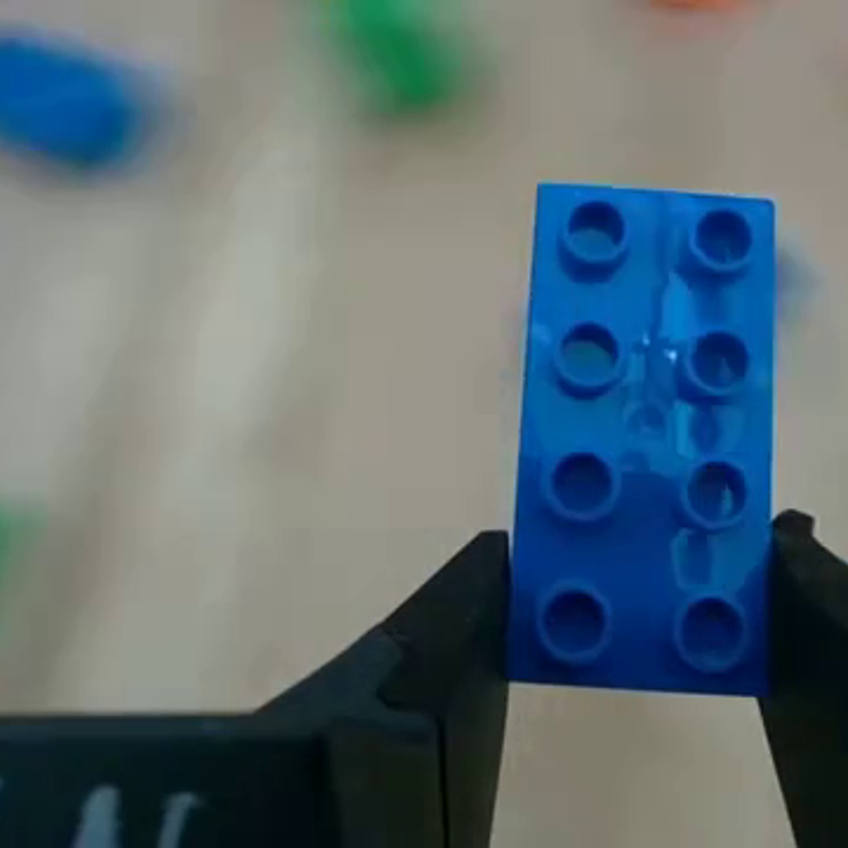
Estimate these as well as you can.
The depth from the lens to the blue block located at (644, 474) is 94 mm.
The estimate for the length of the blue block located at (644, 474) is 62 mm.
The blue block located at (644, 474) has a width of 31 mm.
